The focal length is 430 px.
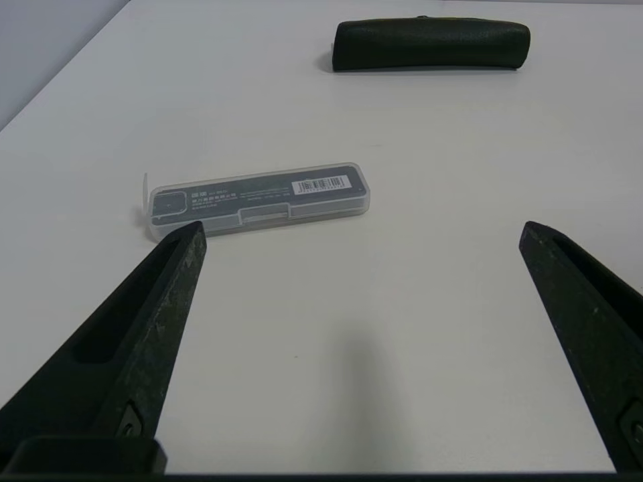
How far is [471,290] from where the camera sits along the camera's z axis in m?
0.24

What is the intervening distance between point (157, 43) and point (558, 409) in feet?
1.67

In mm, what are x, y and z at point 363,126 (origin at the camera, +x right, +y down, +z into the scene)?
(35, -96, 363)

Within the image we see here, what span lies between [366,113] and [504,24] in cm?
16.7

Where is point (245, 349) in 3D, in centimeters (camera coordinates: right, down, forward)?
(-3.9, 5.5, 22.0)

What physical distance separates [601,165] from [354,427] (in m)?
0.28

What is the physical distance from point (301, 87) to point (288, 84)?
14 mm

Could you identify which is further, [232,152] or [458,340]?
[232,152]

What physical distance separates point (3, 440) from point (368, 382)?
16.6cm

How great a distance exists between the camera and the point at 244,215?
0.895ft

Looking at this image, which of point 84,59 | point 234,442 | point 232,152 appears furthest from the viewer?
point 84,59

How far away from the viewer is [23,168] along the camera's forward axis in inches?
12.85

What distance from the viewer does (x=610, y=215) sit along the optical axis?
28.4 cm

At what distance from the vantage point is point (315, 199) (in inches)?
10.87

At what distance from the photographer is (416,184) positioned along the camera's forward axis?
1.016 ft

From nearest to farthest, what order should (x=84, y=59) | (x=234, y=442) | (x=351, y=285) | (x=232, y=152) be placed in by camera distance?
1. (x=234, y=442)
2. (x=351, y=285)
3. (x=232, y=152)
4. (x=84, y=59)

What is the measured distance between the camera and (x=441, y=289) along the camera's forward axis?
24.5 cm

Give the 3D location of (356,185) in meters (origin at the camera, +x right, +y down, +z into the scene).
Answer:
(0.023, -0.037, 0.285)

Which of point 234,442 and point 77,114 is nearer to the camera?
point 234,442

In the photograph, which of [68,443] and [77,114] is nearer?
[68,443]

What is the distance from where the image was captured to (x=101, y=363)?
0.08m

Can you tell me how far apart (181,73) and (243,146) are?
151mm

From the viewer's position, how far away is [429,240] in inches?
10.70
